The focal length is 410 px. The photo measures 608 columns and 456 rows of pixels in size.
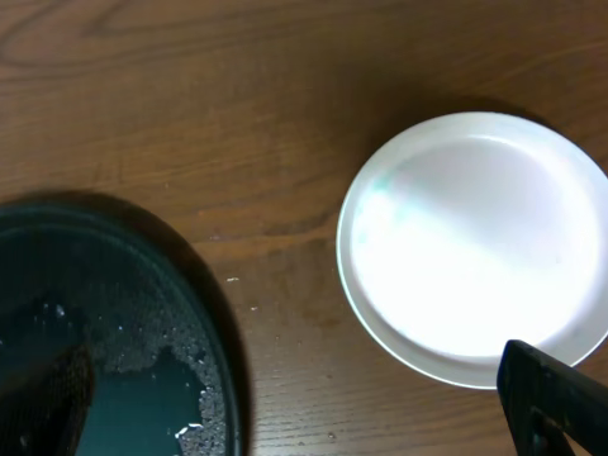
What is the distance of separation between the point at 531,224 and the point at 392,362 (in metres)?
0.143

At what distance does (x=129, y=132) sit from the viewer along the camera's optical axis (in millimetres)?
365

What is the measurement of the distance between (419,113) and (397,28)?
80 millimetres

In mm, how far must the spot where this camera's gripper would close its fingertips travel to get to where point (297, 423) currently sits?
233

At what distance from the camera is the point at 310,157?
0.339 meters

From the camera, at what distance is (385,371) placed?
11.84 inches

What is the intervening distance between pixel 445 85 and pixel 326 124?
10.1 cm

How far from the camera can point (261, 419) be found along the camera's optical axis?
30.4cm

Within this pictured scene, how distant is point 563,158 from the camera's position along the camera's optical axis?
0.980 feet

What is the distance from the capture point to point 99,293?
33.5 cm

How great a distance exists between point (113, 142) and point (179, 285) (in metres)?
0.149

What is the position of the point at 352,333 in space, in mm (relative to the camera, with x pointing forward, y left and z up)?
(308, -36, -79)

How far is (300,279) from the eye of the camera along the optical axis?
0.321m

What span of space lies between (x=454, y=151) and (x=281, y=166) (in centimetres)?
13.5

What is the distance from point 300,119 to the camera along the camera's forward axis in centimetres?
34.6

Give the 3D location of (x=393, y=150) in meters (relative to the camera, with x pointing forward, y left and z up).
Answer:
(0.314, -0.067, 0.059)

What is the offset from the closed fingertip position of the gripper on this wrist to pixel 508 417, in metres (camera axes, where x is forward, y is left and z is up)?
(-0.001, -0.050, -0.008)

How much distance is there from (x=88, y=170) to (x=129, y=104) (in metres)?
0.071

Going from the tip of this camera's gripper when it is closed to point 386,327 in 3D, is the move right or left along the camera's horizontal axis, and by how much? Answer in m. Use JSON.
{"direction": "right", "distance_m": 0.063}

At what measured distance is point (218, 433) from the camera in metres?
0.297

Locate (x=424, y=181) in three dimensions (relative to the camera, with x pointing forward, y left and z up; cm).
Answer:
(31.7, -9.2, 3.5)

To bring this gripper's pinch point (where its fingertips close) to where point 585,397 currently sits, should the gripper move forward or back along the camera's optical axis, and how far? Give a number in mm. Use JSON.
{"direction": "back", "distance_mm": 25}
